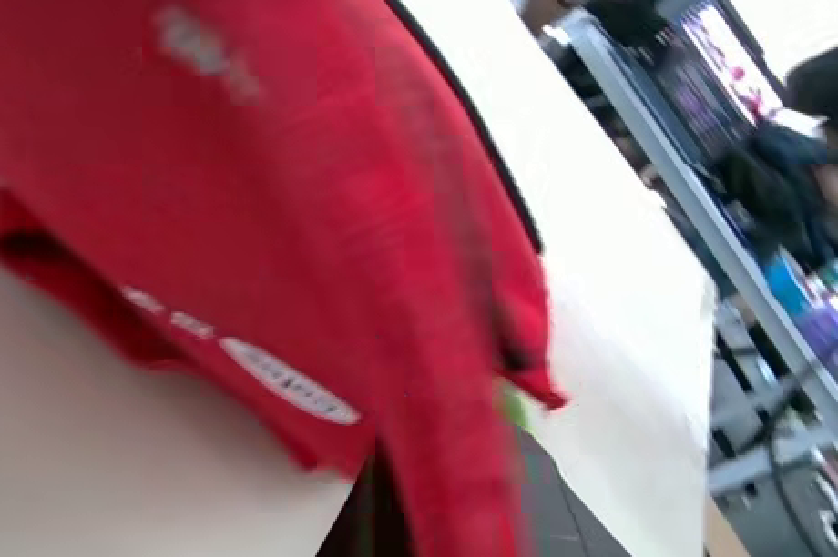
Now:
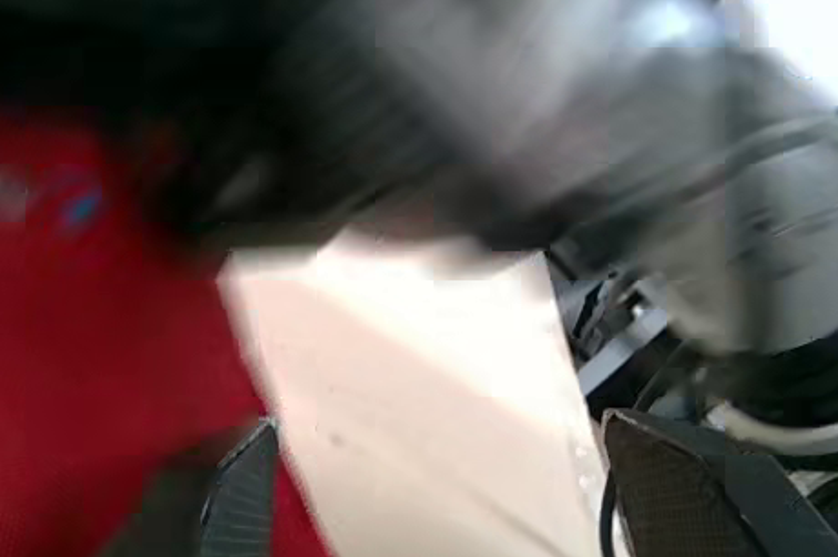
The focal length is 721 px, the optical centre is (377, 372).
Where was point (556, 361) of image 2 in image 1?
[696, 361]
